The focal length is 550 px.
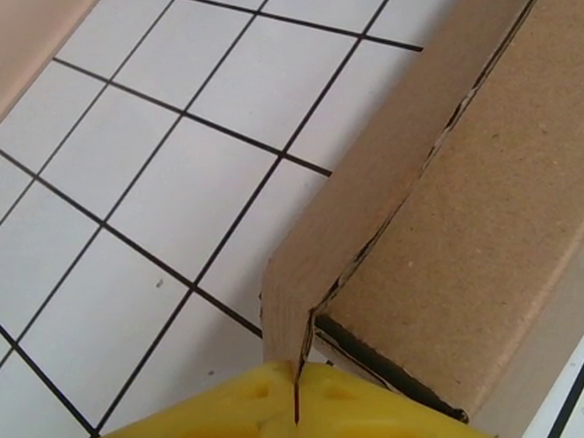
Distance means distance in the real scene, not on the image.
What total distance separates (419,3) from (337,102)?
8.9 cm

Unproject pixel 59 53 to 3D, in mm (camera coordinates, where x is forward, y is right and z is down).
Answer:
(512, -222, -158)

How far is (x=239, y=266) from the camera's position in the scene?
327 millimetres

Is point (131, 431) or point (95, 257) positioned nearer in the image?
point (131, 431)

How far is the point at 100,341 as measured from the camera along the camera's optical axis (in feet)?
1.129

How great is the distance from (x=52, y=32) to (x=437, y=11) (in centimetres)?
38.0

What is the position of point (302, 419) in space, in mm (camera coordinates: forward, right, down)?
(73, 1, 26)

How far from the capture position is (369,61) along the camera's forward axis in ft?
1.165

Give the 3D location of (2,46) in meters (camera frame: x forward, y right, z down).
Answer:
(0.508, -0.276, -0.164)

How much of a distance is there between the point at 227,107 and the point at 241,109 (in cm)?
1.2

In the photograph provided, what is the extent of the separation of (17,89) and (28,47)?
0.144ft

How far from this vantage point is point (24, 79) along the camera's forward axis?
51.9 cm

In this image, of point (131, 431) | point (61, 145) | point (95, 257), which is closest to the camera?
point (131, 431)

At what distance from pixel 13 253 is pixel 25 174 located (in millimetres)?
74

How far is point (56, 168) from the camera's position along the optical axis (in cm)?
43.7

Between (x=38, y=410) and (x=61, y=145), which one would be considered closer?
(x=38, y=410)

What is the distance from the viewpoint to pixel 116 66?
46.6 cm

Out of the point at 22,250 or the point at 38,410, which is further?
the point at 22,250

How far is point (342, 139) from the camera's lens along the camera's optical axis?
0.337 meters

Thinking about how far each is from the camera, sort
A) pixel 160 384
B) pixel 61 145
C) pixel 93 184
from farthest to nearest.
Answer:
1. pixel 61 145
2. pixel 93 184
3. pixel 160 384

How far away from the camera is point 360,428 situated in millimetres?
73

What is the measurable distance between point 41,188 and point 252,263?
0.215m

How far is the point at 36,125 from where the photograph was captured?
1.557ft
